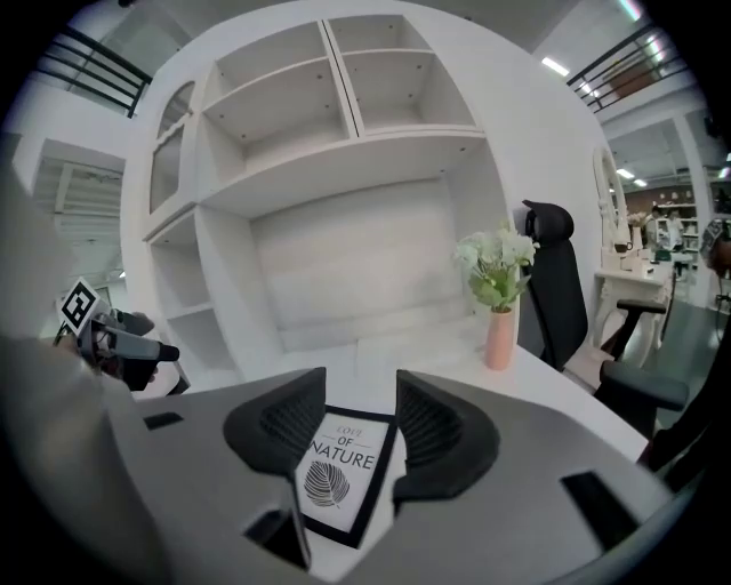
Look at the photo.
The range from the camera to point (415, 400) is 74 millimetres.
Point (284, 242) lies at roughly 554 millimetres from the camera.
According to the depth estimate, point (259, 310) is 511 millimetres from the camera.
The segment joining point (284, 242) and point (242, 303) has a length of 245 millimetres.
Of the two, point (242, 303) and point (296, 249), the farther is point (296, 249).
